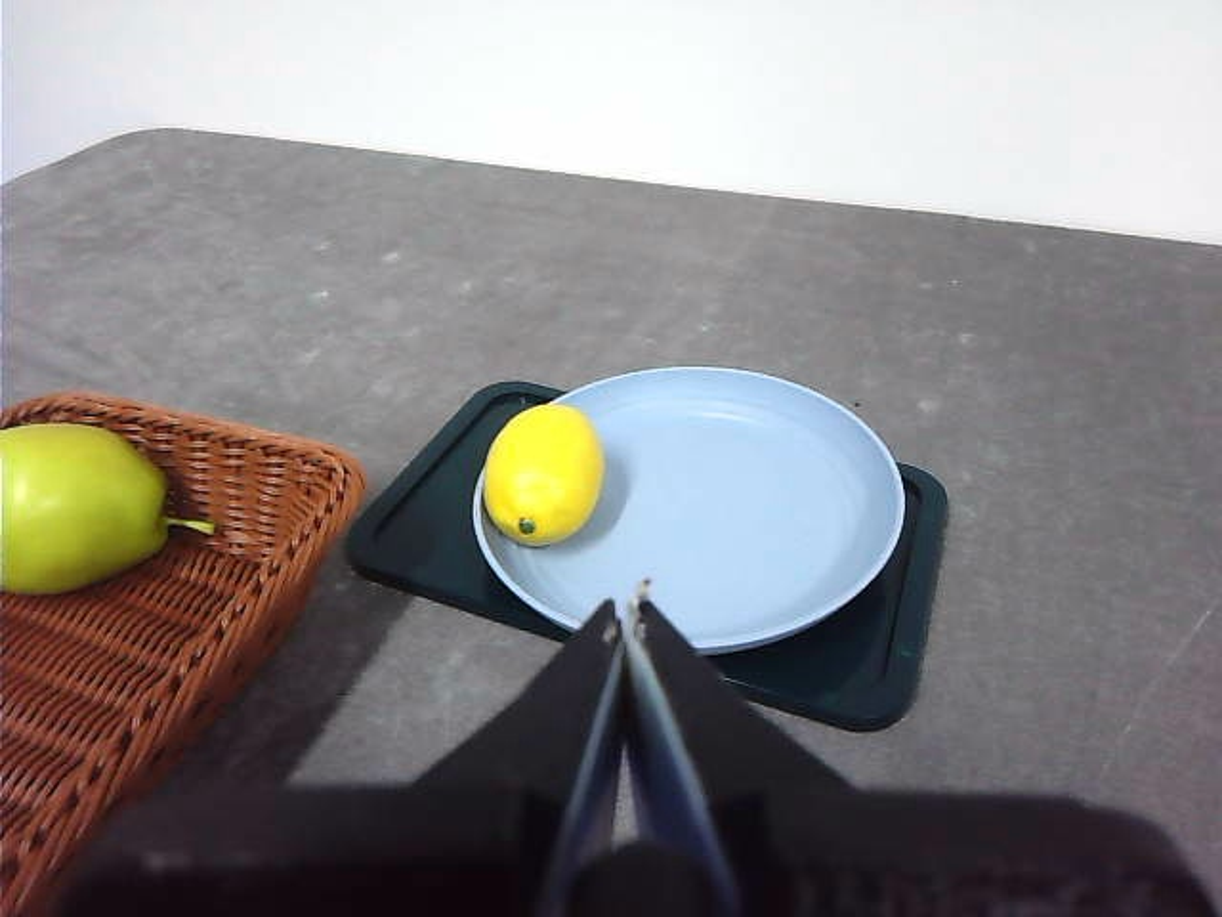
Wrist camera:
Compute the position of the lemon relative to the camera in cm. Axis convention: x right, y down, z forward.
(-3.6, 0.3, 37.9)
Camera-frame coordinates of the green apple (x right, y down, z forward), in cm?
(-22.4, 1.7, 35.7)
